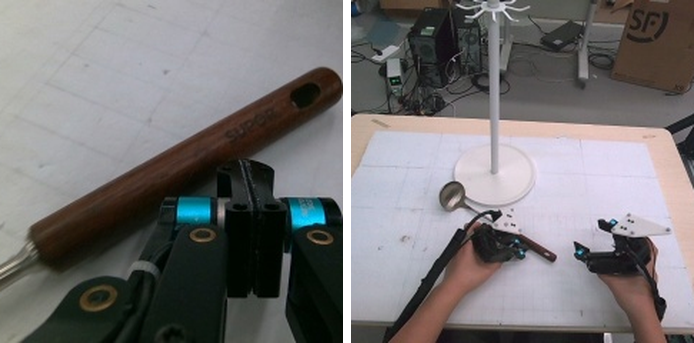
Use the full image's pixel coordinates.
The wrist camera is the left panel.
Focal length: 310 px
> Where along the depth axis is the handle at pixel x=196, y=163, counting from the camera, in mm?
104 mm
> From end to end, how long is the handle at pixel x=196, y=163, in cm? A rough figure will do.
13 cm
